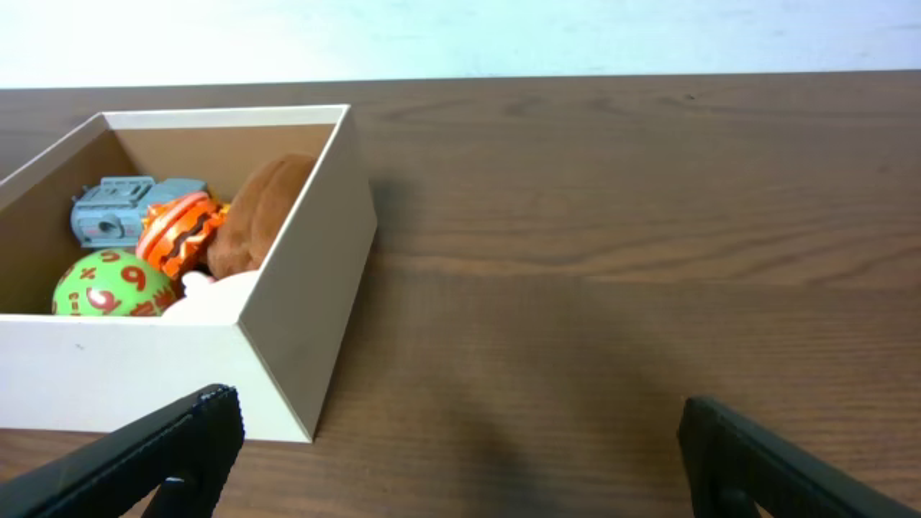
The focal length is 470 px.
Along where the gripper points, the separation between its tips and the ball at pixel 110,287 is 16.0 cm.
In the pointing direction, the distance still to close between the jaws and the orange spoked round toy at pixel 183,222 is 18.1 cm.
The lateral correction needed for the ball at pixel 110,287 is to the left.
